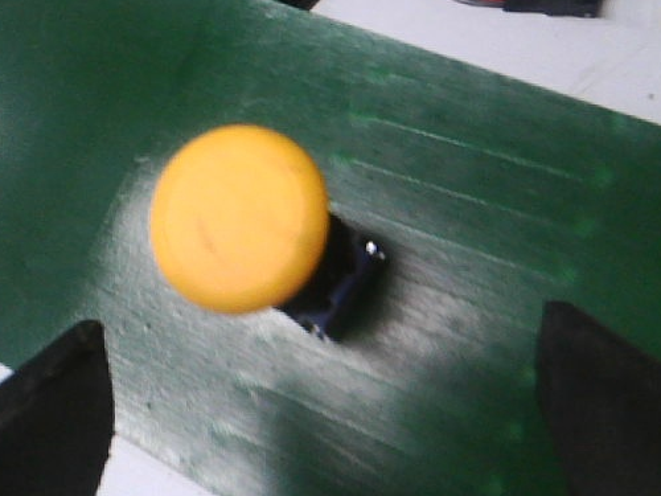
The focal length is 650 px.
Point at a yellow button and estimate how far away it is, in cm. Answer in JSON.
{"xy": [238, 220], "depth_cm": 13.2}
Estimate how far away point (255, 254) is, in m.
0.129
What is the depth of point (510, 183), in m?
0.192
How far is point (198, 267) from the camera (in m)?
0.131
